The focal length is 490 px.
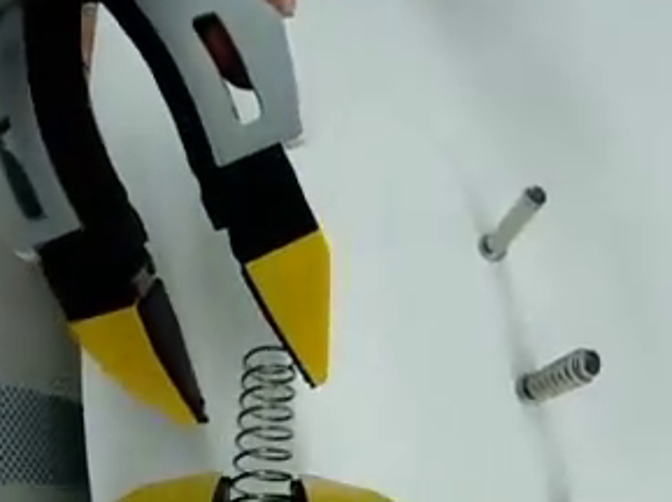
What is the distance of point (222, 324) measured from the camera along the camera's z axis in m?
0.235

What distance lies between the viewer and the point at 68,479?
22.0cm

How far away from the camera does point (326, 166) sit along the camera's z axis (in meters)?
0.284

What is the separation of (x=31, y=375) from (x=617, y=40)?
1.800 feet

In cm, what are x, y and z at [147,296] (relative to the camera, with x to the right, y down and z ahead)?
(-4.7, 1.2, 11.8)

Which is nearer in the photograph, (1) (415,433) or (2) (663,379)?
(1) (415,433)

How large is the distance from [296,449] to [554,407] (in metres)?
0.137

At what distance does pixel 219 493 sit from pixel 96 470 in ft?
0.457

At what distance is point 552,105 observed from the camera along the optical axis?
13.17 inches

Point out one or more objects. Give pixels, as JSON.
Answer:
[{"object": "spring", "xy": [263, 421]}]

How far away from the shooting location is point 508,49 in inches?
14.07

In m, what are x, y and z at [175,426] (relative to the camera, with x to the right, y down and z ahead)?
(-0.072, 0.082, 0.209)

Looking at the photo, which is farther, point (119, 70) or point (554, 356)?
point (119, 70)

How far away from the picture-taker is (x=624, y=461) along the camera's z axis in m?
0.225

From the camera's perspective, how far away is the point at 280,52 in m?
0.103

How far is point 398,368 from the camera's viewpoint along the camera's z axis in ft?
0.772

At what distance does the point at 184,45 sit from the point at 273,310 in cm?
6.8
